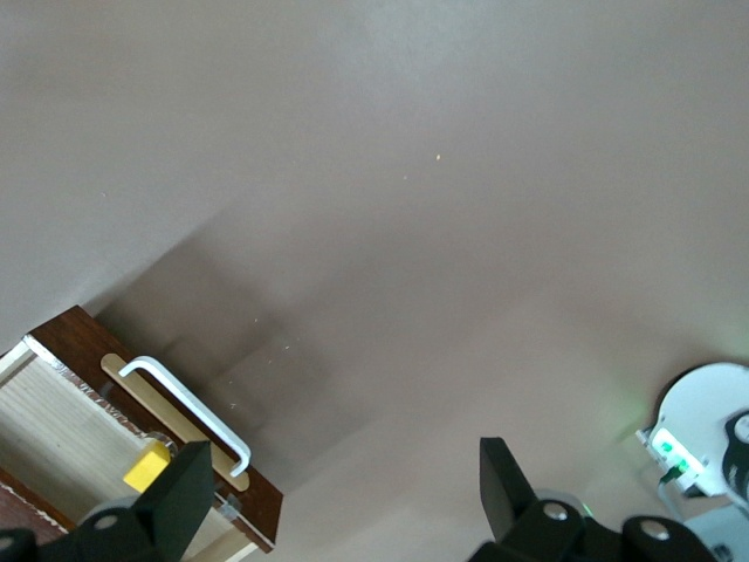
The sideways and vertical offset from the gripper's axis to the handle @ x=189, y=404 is 7 inches left and 4 inches down.
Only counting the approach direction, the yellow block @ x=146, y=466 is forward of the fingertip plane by 11 inches.
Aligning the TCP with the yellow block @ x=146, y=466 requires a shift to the left.
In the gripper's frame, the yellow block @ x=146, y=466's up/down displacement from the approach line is 6 inches down.
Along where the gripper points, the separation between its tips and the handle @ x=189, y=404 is 11 inches.
